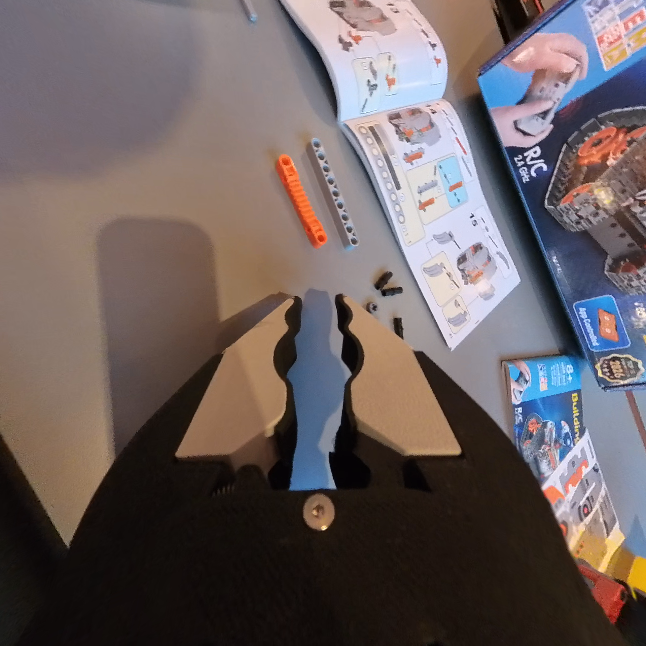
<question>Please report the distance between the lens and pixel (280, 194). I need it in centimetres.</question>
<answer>16 cm</answer>
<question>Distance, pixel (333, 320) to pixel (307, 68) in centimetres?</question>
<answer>17 cm</answer>
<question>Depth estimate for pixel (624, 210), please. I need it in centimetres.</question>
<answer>21 cm</answer>
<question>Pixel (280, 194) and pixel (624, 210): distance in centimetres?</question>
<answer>27 cm</answer>
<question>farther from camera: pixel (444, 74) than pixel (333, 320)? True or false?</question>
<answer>true</answer>
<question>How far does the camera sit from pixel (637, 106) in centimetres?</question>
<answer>19 cm</answer>
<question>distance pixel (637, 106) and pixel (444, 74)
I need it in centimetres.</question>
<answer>14 cm</answer>
